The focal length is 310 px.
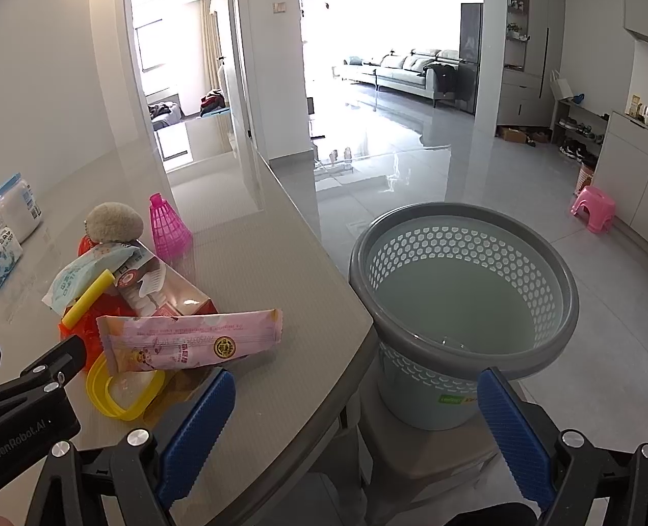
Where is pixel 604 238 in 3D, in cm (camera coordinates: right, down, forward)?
(184.1, -22.4, 145.8)

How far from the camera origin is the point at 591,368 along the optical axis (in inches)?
33.01

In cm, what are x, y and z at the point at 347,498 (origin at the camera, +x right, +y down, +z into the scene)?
(4.9, 62.9, 66.6)

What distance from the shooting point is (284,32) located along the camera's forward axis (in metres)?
1.815

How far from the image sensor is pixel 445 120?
3401 mm

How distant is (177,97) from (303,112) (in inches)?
156.50

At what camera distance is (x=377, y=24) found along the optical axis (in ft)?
16.053

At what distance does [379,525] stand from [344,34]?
6949 mm

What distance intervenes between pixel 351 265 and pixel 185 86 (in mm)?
6023

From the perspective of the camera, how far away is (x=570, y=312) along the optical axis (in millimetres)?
242

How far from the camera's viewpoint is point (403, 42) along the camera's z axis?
4691 mm

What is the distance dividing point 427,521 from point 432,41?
5797mm

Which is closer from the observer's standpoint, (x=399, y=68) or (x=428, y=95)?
(x=428, y=95)

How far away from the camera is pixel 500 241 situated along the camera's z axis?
1.266ft

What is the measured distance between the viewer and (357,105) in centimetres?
413.8

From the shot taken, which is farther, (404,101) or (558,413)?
(404,101)

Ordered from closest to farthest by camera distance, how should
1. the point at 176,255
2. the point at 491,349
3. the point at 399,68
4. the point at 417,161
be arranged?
1. the point at 176,255
2. the point at 491,349
3. the point at 417,161
4. the point at 399,68

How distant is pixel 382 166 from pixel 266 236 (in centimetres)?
216.7

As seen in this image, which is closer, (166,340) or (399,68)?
(166,340)

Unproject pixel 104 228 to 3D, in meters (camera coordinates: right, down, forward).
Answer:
(-0.222, -0.040, 0.257)

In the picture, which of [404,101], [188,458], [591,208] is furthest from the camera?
[404,101]

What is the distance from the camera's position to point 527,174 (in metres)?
2.175

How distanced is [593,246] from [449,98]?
132.03 inches
